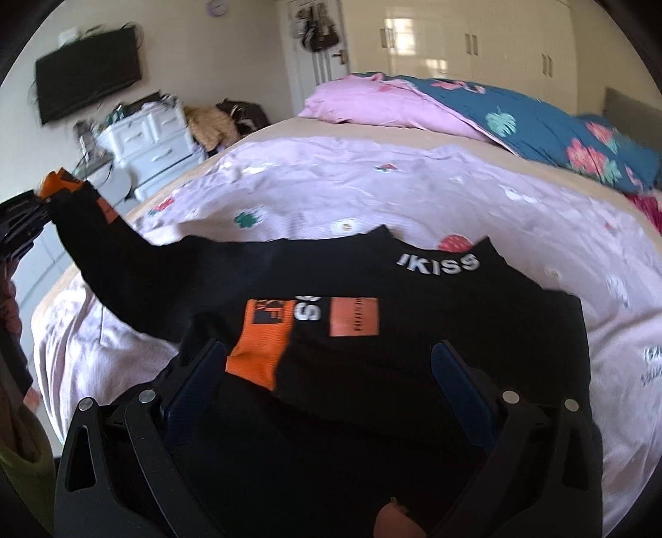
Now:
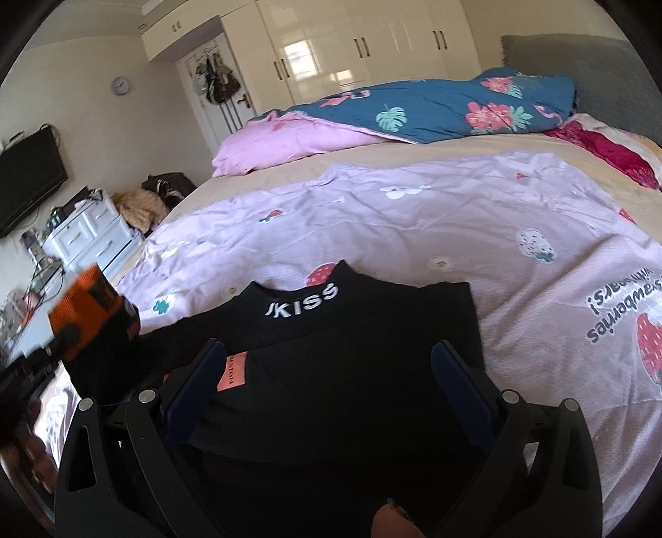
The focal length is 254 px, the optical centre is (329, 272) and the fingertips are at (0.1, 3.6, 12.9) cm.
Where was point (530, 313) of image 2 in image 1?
[613, 342]
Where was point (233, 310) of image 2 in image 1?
[356, 247]
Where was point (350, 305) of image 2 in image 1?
[485, 282]
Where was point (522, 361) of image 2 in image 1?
[603, 380]
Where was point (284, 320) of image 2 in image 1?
[420, 276]
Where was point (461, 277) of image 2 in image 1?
[573, 293]
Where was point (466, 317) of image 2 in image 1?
[579, 328]
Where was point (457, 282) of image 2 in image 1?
[572, 295]
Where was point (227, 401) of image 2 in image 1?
[338, 349]
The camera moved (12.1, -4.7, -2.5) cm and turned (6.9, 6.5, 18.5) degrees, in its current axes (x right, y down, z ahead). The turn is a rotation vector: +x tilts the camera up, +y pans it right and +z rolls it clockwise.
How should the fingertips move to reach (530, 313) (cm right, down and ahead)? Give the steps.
Match in image 1: (613, 342)
Lens distortion: too large to triangulate
Depth by eye ≈ 19.5 cm
Right of the camera ≈ 20.3 cm
Down from the camera ≈ 4.1 cm
From the fingertips = (right, down, depth) − fingertips = (20.3, 4.1, 19.5) − (0.1, 3.6, 12.9) = (20.2, 0.5, 6.6) cm
Would closing now pinch that exact spot? no
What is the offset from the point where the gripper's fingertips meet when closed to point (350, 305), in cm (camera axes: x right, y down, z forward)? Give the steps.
Match in image 1: (485, 282)
Lens distortion: too large to triangulate
Depth by eye ≈ 27.3 cm
Right of the camera = (x − centre x) × depth / focal length = (350 − 329) × 27.3 / 254 = 2.3 cm
Down from the camera = (y − centre y) × depth / focal length = (305 − 272) × 27.3 / 254 = 3.5 cm
From the fingertips = (right, down, depth) − fingertips = (2.3, 3.5, 27.3) − (0.1, 3.6, 12.9) = (2.2, -0.1, 14.4) cm
Would closing now pinch that exact spot? no
